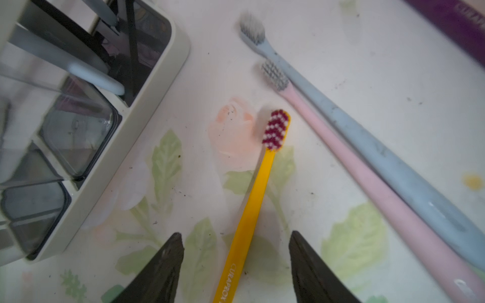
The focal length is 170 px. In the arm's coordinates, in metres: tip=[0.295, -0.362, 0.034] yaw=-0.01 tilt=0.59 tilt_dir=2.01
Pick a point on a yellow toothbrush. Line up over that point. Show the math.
Yellow toothbrush: at (252, 207)
Spot straight below the gripper: (244, 230)
Error right in the image ≈ 0.005 m
Error up in the image ≈ 0.014 m
Image right, in the arm's axes = (cos(yaw), sin(yaw)) = (cos(-0.01), sin(-0.01)) = (1.000, -0.010)
Image up, in the arm's axes = (-sin(yaw), cos(yaw)) = (0.010, 1.000)
Move = error right * image right + error up * image up = 0.005 * (1.000, -0.010) + 0.014 * (0.010, 1.000) = (0.005, 0.014) m
Target = tip + move = (0.295, -0.362) + (0.005, 0.014) = (0.300, -0.348) m
Length of the move = sqrt(0.005^2 + 0.014^2) = 0.015 m
Lined up before the move (within 0.02 m)? 0.015 < 0.02, so yes
